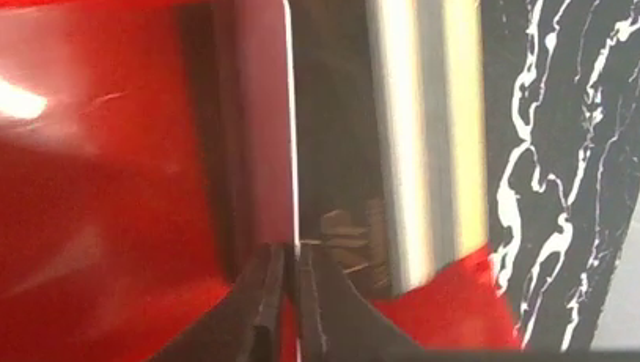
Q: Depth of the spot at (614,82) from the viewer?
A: 12.6 in.
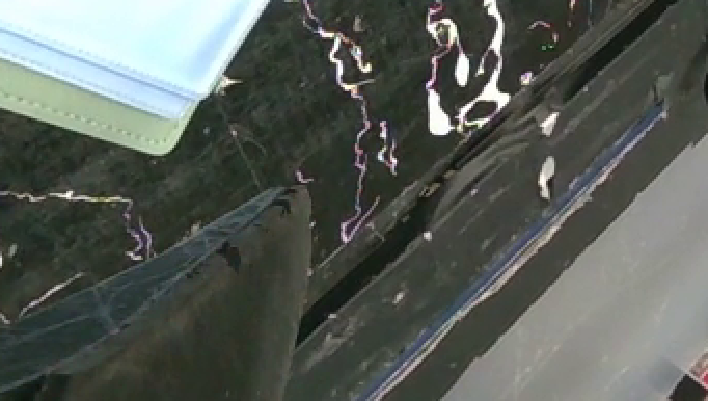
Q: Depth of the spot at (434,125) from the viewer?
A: 12.7 in.
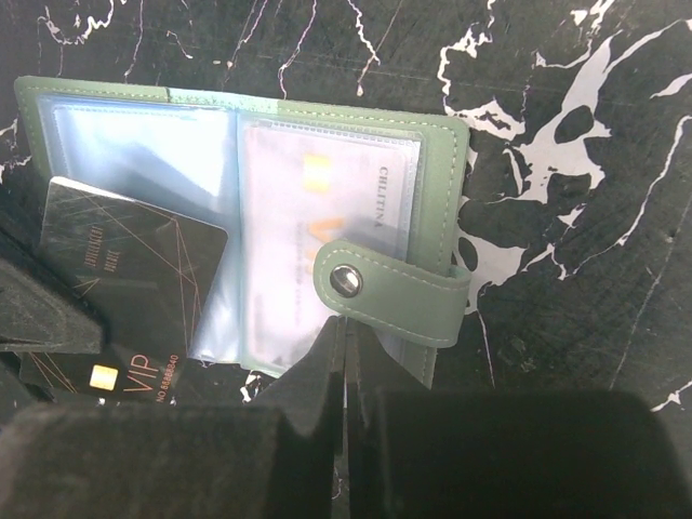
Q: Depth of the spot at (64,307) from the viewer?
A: 6.0 in.
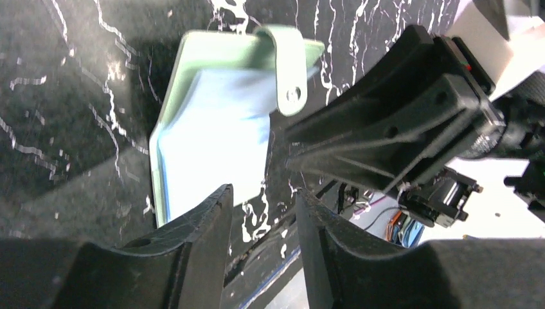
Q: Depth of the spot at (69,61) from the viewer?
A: 5.1 in.
